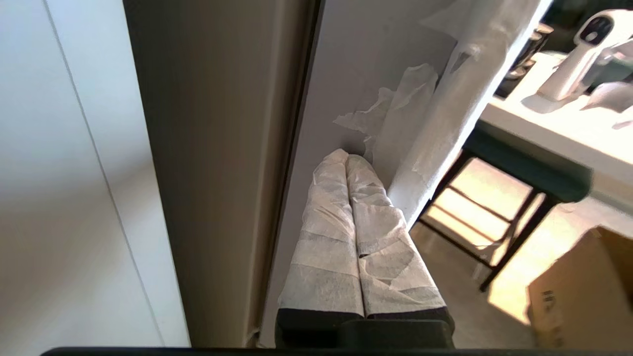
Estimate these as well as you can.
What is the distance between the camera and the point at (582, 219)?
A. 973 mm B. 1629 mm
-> B
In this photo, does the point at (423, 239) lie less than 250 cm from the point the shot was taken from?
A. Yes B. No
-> A
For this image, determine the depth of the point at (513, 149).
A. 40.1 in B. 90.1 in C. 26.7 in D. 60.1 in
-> A
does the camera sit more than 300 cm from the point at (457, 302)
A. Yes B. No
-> B
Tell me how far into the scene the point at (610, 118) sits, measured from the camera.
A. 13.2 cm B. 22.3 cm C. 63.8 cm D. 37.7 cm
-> C
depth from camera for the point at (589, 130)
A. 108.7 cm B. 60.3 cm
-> B
